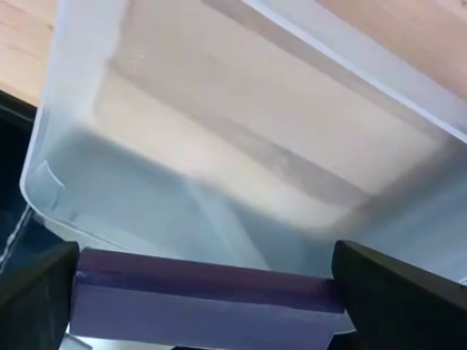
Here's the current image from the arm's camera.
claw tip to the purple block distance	1.6 centimetres
